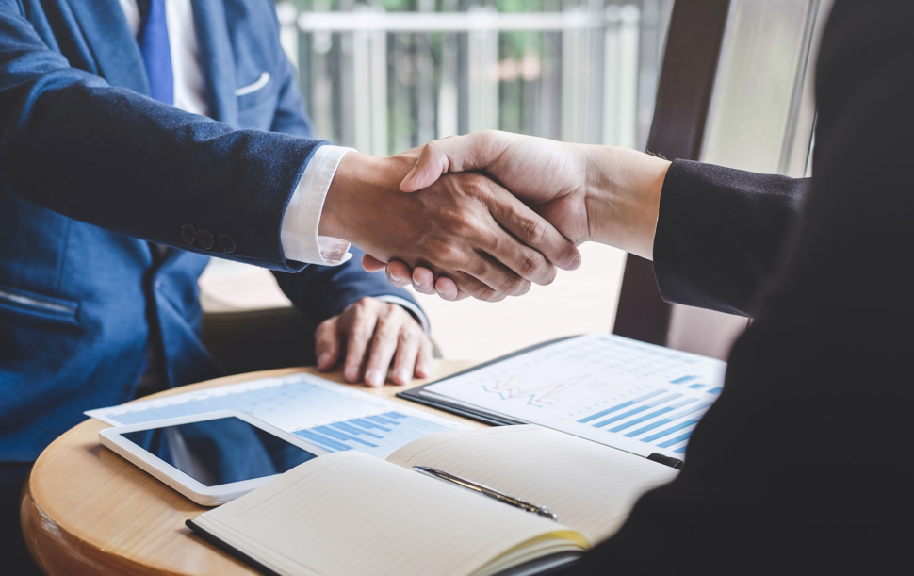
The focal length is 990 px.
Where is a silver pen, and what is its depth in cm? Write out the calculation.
Pixel: (488, 492)
Edge pixels: (415, 466), (558, 518)
Size in the image = √((558 - 415)² + (518 - 466)²) = 152 px
Physical size ≈ 9.7 cm
Distance = focal length × physical size / size in the image = 990 × 9.7 / 152 = 63.2 cm
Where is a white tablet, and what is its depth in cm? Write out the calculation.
Pixel: (210, 453)
Edge pixels: (103, 444), (325, 453)
Size in the image = √((325 - 103)² + (453 - 444)²) = 222 px
Physical size ≈ 16.5 cm
Distance = focal length × physical size / size in the image = 990 × 16.5 / 222 = 73.6 cm
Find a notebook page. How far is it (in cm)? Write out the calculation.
Pixel: (546, 472)
Edge pixels: (407, 444), (673, 478)
Size in the image = √((673 - 407)² + (478 - 444)²) = 268 px
Physical size ≈ 17.9 cm
Distance = focal length × physical size / size in the image = 990 × 17.9 / 268 = 66.1 cm
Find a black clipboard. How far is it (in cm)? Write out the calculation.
Pixel: (496, 418)
Edge pixels: (399, 392), (682, 463)
Size in the image = √((682 - 399)² + (463 - 392)²) = 292 px
Physical size ≈ 24.9 cm
Distance = focal length × physical size / size in the image = 990 × 24.9 / 292 = 84.4 cm
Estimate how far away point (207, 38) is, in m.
1.159
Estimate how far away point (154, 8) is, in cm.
111.4
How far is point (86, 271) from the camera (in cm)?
102.2
